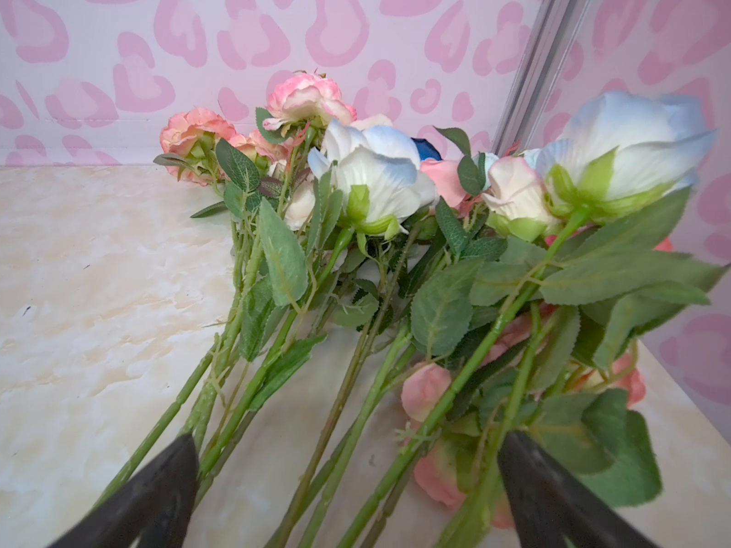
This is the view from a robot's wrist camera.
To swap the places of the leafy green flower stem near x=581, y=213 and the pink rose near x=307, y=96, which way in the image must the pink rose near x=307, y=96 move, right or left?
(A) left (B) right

B

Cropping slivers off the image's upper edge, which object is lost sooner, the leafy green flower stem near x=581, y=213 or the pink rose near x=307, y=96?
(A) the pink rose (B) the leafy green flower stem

A

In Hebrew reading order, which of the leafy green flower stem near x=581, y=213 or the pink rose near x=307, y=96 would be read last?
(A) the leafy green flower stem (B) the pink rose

B

